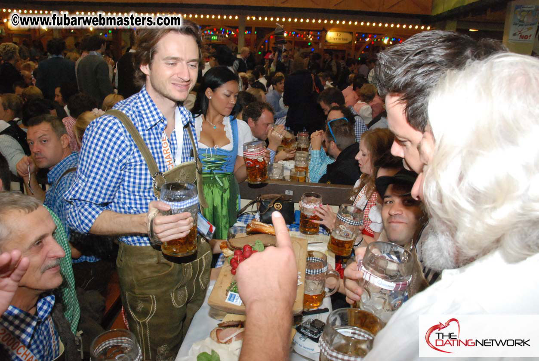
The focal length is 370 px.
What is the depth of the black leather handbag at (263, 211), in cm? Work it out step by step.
Edge pixels: (238, 213), (294, 214)
Real size ~ 37.8 cm
Apparent size = sqrt((294 - 238)**2 + (214 - 213)**2) = 56 px
Distance from the camera = focal length * real size / apparent size = 370 * 37.8 / 56 = 249.7 cm
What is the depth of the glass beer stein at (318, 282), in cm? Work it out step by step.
Edge pixels: (319, 251), (315, 309)
Real size ~ 25.0 cm
Apparent size = sqrt((319 - 315)**2 + (309 - 251)**2) = 58 px
Distance from the camera = focal length * real size / apparent size = 370 * 25.0 / 58 = 159.5 cm
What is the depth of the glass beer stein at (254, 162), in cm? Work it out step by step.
Edge pixels: (253, 140), (259, 183)
Real size ~ 29.8 cm
Apparent size = sqrt((259 - 253)**2 + (183 - 140)**2) = 43 px
Distance from the camera = focal length * real size / apparent size = 370 * 29.8 / 43 = 256.4 cm
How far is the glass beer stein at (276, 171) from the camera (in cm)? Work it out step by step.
Edge pixels: (275, 162), (275, 180)
Real size ~ 16.3 cm
Apparent size = 180 - 162 = 18 px
Distance from the camera = focal length * real size / apparent size = 370 * 16.3 / 18 = 335.1 cm
